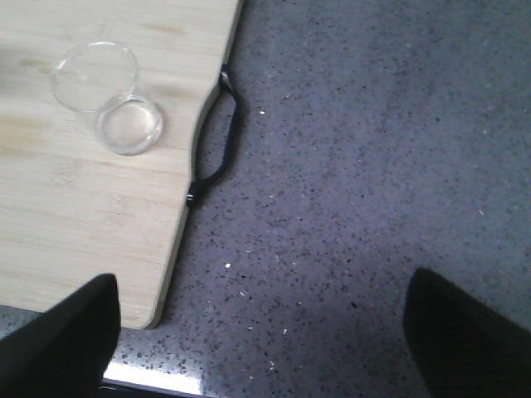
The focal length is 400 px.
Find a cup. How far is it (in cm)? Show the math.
Position in the image: (108, 112)
Endpoints: (85, 124), (138, 69)
Size in the image = sqrt((138 - 85)**2 + (124 - 69)**2) = 76 px
Real size ~ 4.6 cm
Distance from the camera = focal length * real size / size in the image = 400 * 4.6 / 76 = 24.2 cm
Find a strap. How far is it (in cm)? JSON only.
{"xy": [200, 186], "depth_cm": 27.4}
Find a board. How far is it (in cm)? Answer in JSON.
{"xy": [87, 211], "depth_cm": 26.6}
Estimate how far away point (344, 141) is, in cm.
29.7
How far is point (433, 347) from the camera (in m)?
0.100
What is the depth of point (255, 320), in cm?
25.4
